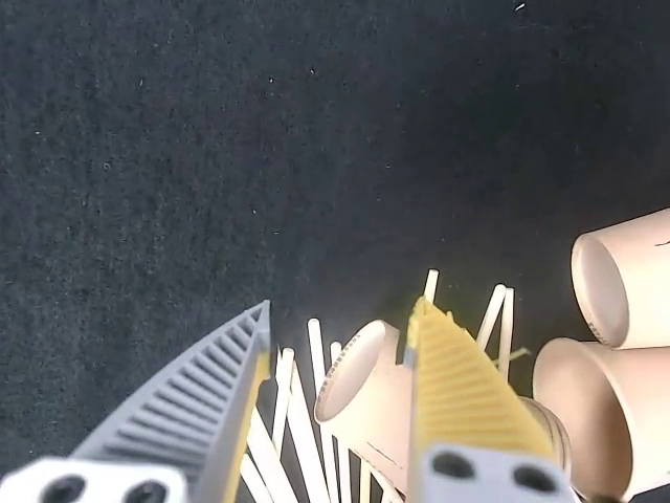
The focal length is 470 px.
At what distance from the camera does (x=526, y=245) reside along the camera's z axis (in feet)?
0.755

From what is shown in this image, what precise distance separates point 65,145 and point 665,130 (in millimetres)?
269

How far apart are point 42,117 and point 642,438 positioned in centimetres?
27.8

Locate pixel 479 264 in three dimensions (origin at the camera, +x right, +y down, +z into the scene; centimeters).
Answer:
(7.6, 0.9, 23.2)

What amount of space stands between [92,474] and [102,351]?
0.592 ft

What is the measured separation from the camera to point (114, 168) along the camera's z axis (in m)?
0.212

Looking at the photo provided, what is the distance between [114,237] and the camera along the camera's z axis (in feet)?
0.723

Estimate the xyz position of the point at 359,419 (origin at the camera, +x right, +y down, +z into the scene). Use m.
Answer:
(0.014, 0.069, 0.189)

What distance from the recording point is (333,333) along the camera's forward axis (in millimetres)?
239

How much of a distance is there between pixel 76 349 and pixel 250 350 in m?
0.164

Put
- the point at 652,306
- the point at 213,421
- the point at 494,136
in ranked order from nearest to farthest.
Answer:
the point at 213,421
the point at 652,306
the point at 494,136

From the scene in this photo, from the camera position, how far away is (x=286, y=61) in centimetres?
20.3

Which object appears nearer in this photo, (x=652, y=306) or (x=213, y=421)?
(x=213, y=421)

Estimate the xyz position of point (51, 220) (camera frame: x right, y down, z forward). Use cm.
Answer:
(-12.3, -1.1, 21.7)

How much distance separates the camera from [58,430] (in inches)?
9.74

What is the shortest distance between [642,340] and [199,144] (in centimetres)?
20.4

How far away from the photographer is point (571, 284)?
0.237 m

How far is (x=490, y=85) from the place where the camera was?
0.686 feet

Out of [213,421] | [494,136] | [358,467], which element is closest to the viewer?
[213,421]

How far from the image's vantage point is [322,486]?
0.266 meters

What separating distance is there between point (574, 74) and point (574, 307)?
4.39 inches

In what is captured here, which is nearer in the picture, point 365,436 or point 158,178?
point 365,436
